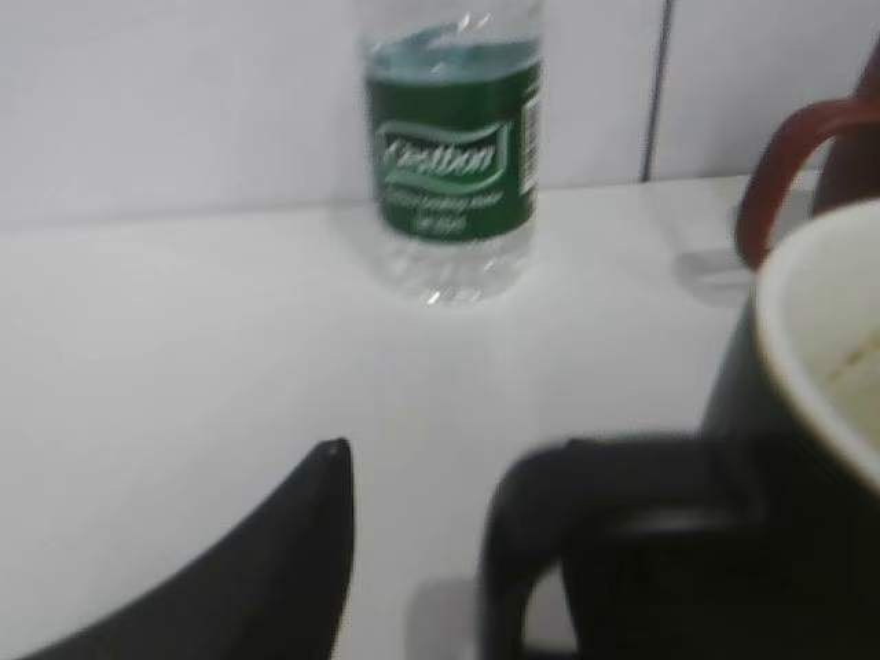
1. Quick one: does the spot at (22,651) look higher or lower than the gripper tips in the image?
Lower
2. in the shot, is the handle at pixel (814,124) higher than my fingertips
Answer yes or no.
Yes
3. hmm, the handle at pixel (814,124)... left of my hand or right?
Right
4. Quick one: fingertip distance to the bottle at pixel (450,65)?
13.5 cm
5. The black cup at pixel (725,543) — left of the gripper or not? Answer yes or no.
No
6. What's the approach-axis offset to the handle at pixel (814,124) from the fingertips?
10.4 cm
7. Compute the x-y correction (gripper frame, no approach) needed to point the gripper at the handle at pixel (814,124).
10.4 cm right and 5.4 cm up
